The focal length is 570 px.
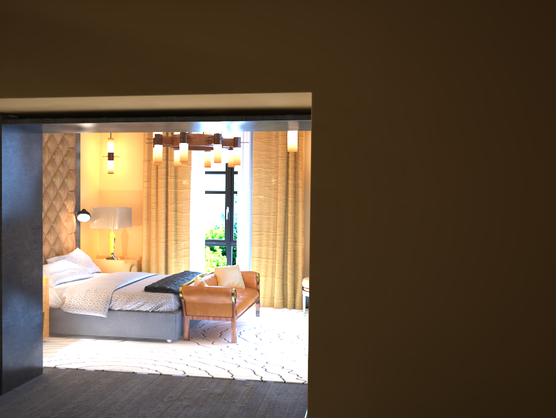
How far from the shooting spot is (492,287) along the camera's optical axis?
3328 mm

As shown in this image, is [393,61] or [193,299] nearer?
[393,61]

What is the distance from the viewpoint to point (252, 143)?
834 cm

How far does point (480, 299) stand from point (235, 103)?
1993mm

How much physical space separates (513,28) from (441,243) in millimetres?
1288

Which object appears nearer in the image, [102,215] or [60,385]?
[60,385]

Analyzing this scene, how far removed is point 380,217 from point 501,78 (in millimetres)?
1040

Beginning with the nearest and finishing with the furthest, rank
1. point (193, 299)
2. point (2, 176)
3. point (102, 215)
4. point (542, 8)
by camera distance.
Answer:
point (542, 8), point (2, 176), point (193, 299), point (102, 215)

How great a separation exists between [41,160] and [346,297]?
304 centimetres

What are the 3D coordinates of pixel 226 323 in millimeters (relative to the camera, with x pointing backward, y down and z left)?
(-7094, 1432, 644)

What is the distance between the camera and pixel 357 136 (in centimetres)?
343

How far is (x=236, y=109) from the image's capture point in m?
4.14

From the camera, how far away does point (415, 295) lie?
11.1 ft

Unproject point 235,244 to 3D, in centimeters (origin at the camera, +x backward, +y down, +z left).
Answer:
(-870, 54, 65)

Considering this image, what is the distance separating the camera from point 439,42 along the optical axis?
336cm

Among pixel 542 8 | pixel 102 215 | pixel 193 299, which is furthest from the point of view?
pixel 102 215

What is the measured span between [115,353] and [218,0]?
3.65m

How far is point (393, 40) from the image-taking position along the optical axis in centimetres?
340

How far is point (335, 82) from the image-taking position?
3.45 m

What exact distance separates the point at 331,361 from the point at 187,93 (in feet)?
6.19

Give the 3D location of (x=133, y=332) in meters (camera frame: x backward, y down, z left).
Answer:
(-6.10, 1.33, 1.56)

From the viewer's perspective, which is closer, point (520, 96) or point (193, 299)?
point (520, 96)

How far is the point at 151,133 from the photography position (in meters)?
8.47
